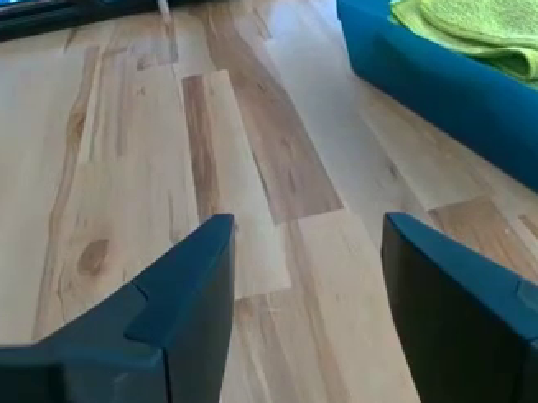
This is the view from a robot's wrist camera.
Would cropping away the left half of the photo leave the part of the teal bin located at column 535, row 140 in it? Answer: Yes
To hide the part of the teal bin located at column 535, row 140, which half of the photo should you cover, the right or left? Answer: Right
